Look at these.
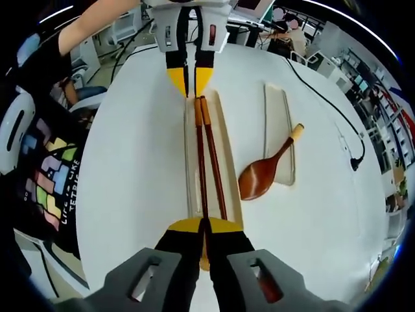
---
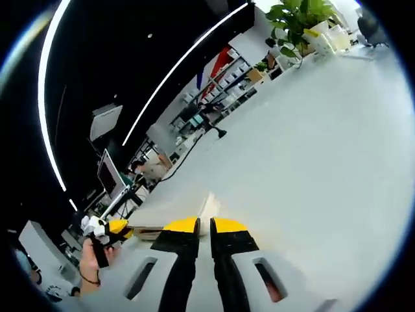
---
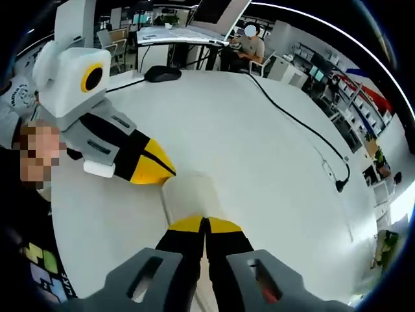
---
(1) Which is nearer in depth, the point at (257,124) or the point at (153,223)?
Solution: the point at (153,223)
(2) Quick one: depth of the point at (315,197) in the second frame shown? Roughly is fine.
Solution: 8 cm
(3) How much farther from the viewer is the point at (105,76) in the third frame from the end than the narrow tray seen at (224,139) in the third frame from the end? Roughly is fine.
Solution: 106 cm
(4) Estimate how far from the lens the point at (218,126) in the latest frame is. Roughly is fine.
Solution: 25 cm
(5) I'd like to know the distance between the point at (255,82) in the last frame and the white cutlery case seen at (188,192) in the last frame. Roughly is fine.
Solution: 50 cm
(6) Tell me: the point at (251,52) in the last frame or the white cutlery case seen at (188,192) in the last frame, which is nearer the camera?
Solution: the white cutlery case seen at (188,192) in the last frame
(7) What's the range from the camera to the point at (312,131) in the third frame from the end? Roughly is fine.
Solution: 23 cm
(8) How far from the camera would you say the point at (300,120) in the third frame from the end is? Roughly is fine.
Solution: 23 cm
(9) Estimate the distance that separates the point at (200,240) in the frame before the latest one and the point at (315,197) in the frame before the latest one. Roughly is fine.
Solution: 13 cm
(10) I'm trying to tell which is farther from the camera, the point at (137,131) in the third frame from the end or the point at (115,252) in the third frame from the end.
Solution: the point at (137,131) in the third frame from the end
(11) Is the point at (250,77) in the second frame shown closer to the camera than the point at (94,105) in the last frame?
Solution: no
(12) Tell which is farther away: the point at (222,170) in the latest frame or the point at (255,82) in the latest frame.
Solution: the point at (255,82) in the latest frame
